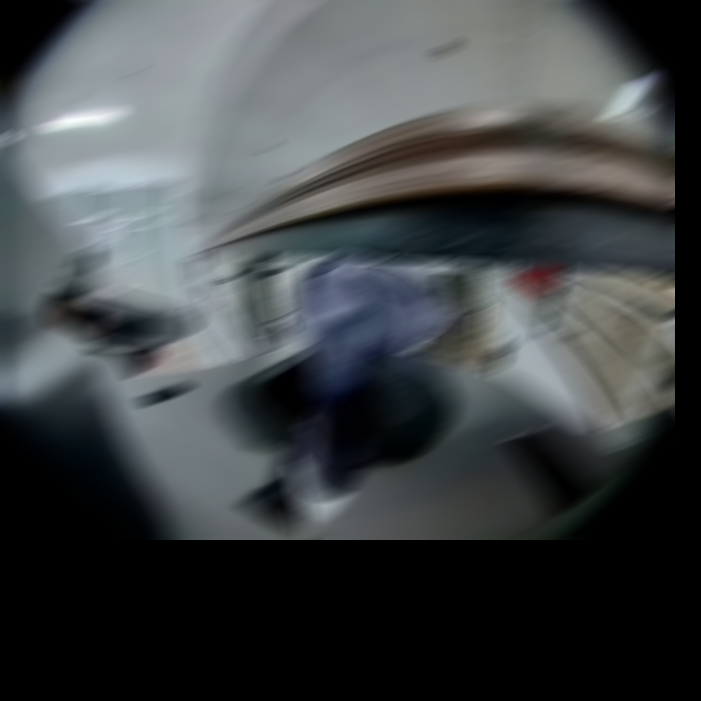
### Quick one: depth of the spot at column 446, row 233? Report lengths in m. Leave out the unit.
0.20

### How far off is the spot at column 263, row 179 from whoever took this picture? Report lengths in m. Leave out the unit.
4.95

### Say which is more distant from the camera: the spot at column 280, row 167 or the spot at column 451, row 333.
spot at column 280, row 167

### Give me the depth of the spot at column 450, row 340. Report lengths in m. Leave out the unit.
3.53

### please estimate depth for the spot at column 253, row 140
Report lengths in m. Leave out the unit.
3.01

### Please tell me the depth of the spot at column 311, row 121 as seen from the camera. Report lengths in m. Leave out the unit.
2.80

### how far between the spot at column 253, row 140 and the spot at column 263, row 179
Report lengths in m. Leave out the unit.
2.02

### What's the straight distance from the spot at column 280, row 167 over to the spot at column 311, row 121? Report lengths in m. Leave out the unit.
2.02

